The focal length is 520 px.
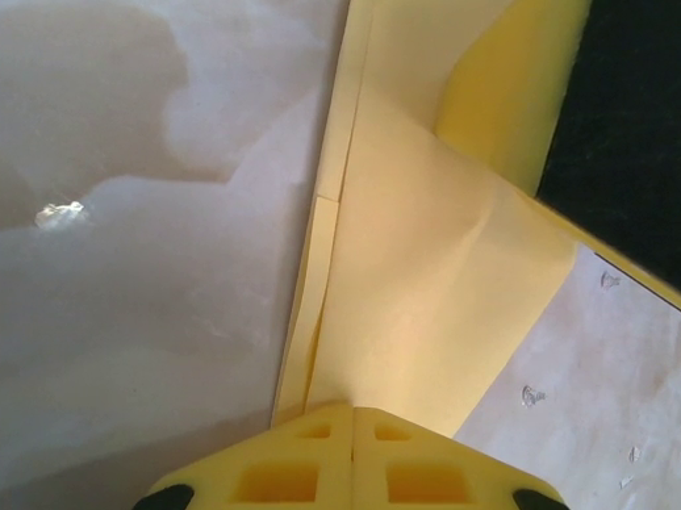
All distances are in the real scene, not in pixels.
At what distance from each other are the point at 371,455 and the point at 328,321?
2.7cm

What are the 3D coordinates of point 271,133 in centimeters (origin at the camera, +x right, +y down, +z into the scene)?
(-1.1, -2.0, 8.5)

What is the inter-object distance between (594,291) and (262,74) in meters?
0.13

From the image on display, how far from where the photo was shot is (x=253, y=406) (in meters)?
0.09

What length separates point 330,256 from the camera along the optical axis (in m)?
0.09

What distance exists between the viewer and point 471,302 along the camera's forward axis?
0.391 feet

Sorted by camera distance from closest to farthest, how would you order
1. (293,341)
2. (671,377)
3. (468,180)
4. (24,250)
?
1. (24,250)
2. (293,341)
3. (468,180)
4. (671,377)

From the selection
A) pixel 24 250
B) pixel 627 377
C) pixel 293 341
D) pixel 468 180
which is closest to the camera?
pixel 24 250

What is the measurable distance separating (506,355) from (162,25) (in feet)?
0.35

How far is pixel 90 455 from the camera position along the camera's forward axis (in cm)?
7.0

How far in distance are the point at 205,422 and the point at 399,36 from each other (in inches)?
3.03

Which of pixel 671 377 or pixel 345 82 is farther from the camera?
pixel 671 377

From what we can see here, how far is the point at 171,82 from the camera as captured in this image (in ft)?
0.24

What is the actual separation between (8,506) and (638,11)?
88 millimetres

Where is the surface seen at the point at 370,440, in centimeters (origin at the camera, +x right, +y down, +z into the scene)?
(0.4, 2.7, 7.7)

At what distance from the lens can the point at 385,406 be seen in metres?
0.10

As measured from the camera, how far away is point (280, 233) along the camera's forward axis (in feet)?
0.28

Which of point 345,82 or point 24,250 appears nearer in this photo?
point 24,250

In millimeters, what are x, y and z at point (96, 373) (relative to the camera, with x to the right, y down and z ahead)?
(-33, 16, 70)

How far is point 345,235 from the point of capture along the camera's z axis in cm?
9.4

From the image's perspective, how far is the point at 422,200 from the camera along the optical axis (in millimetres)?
105

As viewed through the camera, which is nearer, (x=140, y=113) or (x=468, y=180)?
(x=140, y=113)

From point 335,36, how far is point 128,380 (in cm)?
6.6
